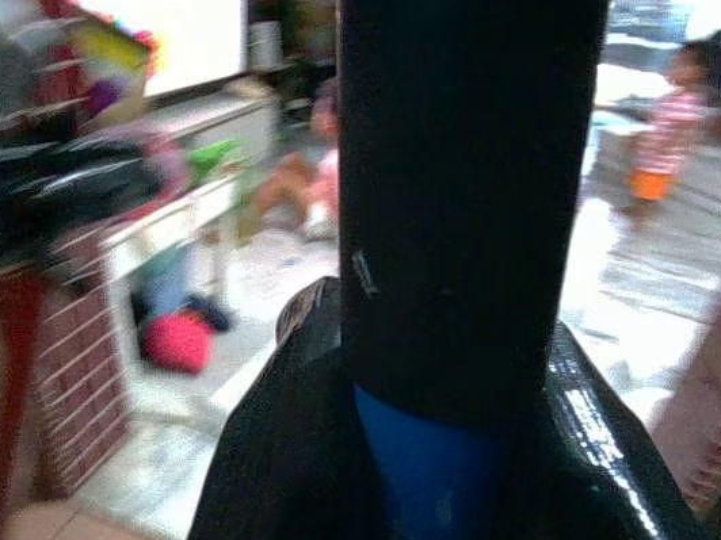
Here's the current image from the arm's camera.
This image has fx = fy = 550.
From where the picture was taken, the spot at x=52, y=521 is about 93.8 cm away.
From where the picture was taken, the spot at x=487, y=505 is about 6.3 cm away.
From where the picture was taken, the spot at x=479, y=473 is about 6.1 cm away.
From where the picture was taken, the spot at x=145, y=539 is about 91.0 cm away.
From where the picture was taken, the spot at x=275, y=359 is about 6.8 cm away.
